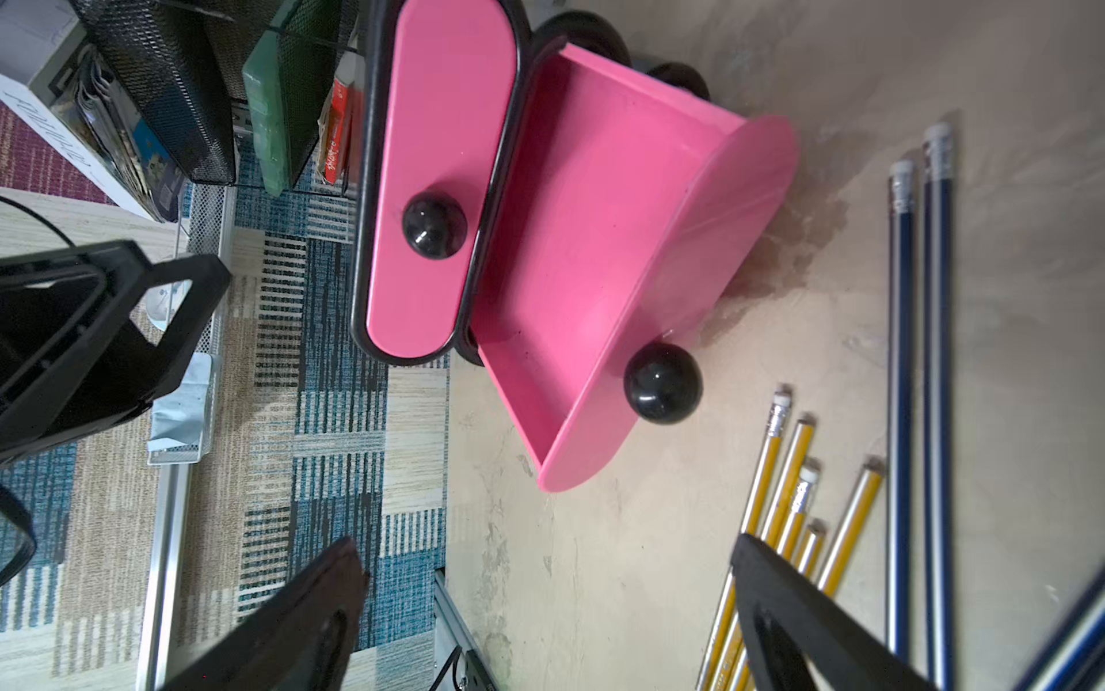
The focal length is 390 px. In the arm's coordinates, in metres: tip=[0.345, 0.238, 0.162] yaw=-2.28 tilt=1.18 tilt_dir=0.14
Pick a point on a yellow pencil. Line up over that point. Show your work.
Yellow pencil: at (780, 404)
Going straight down, the gripper lands at: (848, 507)
Gap right in the picture: about -0.024 m
Gap up in the picture: about 0.040 m
Picture right, in the arm's axes = (cos(yaw), sin(yaw)) = (cos(-2.28), sin(-2.28)) = (-0.651, -0.759)
Picture up, in the arm's axes = (-sin(yaw), cos(yaw)) = (0.759, -0.651)
Move = gap right * picture right + gap up * picture up = -0.024 * (-0.651, -0.759) + 0.040 * (0.759, -0.651) = (0.046, -0.008) m
Target = tip + move = (0.345, 0.238) + (0.046, -0.008) = (0.391, 0.230) m
Length of the move = sqrt(0.046^2 + (-0.008)^2) = 0.047 m
Lined up to begin with (within 0.02 m)? 0.047 >= 0.02, so no
